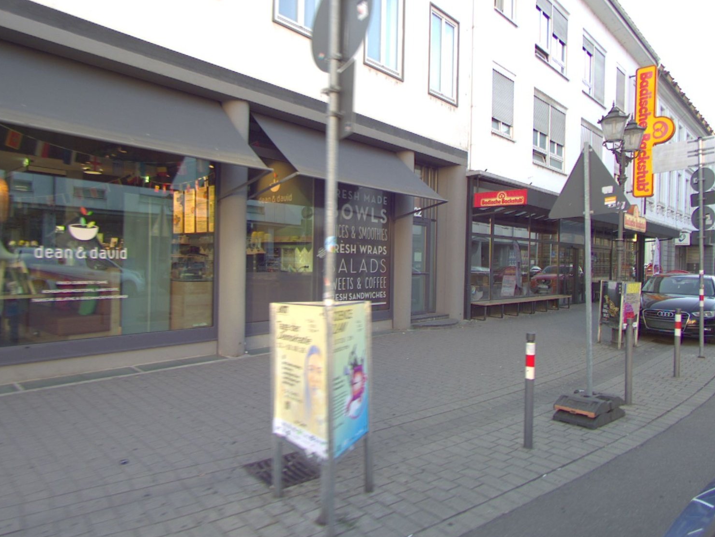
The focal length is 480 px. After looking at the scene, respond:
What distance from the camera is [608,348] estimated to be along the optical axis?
9.34 meters

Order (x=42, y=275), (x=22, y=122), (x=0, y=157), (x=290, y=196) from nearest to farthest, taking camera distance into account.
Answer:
(x=22, y=122) < (x=0, y=157) < (x=290, y=196) < (x=42, y=275)

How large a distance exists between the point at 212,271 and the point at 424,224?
607cm

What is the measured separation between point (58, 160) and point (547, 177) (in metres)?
14.1

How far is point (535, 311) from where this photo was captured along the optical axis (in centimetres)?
1481

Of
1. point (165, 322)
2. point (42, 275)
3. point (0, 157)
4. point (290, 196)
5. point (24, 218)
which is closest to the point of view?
point (0, 157)

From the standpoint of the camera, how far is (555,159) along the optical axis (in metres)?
17.0

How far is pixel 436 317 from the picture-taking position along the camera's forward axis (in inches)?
461

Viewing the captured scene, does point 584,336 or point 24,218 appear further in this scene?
point 24,218

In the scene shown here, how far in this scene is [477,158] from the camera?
12731 millimetres

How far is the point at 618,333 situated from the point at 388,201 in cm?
522

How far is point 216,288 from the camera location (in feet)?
24.5

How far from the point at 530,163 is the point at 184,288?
10927 millimetres

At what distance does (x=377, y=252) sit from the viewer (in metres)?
10.4

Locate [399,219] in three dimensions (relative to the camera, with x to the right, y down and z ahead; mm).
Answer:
(917, -1051, 10710)

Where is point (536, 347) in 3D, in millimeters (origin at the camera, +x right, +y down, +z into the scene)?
(3212, 1377, 8979)

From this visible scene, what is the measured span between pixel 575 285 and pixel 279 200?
575 inches

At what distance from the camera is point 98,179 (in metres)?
7.37

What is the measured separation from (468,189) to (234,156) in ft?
25.2

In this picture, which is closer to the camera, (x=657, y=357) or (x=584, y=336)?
(x=657, y=357)

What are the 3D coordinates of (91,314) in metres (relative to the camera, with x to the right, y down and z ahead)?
(-7.06, 1.17, 12.31)

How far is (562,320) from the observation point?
12932 millimetres
